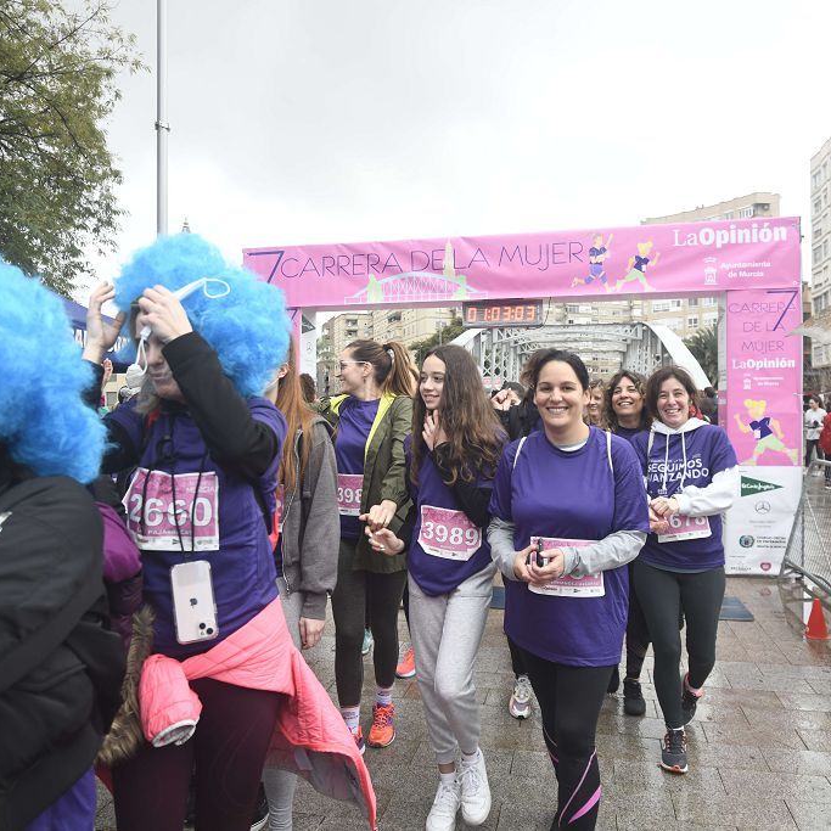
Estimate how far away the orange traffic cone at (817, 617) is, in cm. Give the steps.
Edges: (817, 598), (817, 641)
Real size ≈ 33.3 cm
Size in the image = 641 - 598 = 43 px
Focal length ≈ 680 px
Depth = focal length × real size / size in the image = 680 × 33.3 / 43 = 526.6 cm
